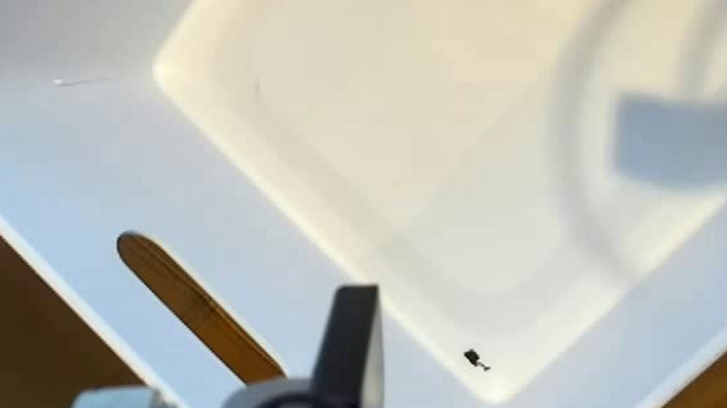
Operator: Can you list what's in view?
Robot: A white bin with a small dark item in it, a brown surface beneath, and part of the gripper at the bottom edge.
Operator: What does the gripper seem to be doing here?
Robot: It seems to be either reaching in to pick up a small object or having just dropped it off.
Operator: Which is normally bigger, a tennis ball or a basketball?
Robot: A basketball is normally bigger than a tennis ball.
Operator: How far from the camera would you say the spot at 21,152 is, in inches? Just the number.
Robot: 16.6
Operator: Camera distance of point 245,108, in inches? Just the number.
Robot: 20.1
Operator: At what distance from the camera does point 410,56 appear, in inches? Just the number.
Robot: 18.6
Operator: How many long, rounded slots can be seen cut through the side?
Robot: Just one.
Operator: Quick one: depth of point 147,208, in inches? Just the number.
Robot: 17.9
